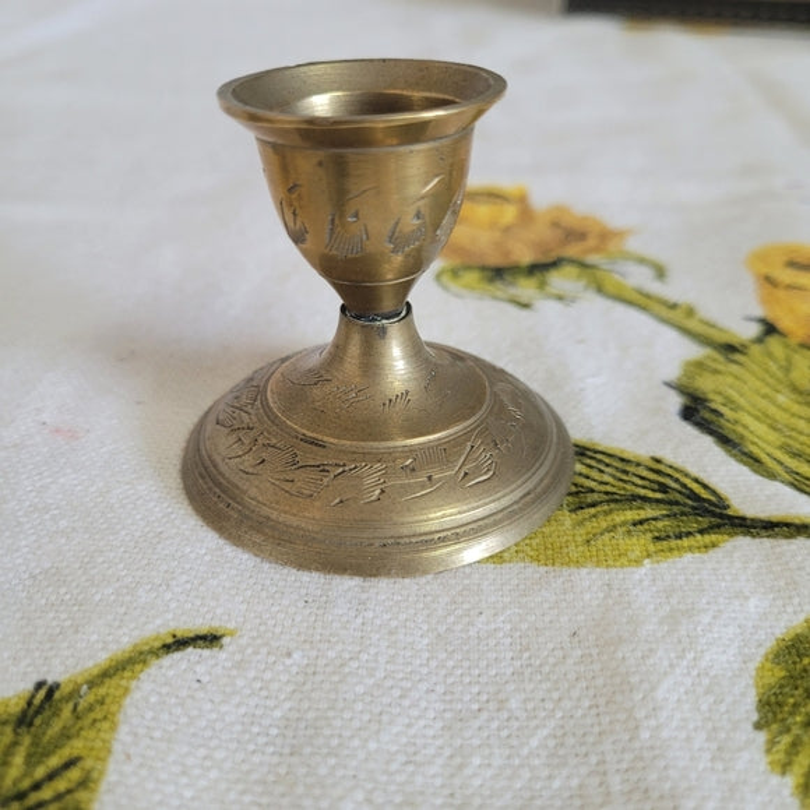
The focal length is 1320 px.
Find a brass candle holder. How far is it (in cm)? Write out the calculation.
Pixel: (376, 383)
Edges: (359, 60), (384, 571)
Size in the image = √((384 - 359)² + (571 - 60)²) = 512 px
Physical size ≈ 7.9 cm
Distance = focal length × physical size / size in the image = 1320 × 7.9 / 512 = 20.4 cm
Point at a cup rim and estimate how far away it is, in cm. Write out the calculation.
Pixel: (365, 78)
Edges: (217, 95), (504, 84)
Size in the image = √((504 - 217)² + (95 - 84)²) = 287 px
Physical size ≈ 4.4 cm
Distance = focal length × physical size / size in the image = 1320 × 4.4 / 287 = 20.2 cm
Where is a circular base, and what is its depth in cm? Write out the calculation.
Pixel: (379, 479)
Edges: (186, 485), (569, 476)
Size in the image = √((569 - 186)² + (485 - 476)²) = 383 px
Physical size ≈ 6.0 cm
Distance = focal length × physical size / size in the image = 1320 × 6.0 / 383 = 20.7 cm
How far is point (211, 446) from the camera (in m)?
0.22
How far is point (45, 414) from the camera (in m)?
0.25
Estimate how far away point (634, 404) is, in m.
0.25
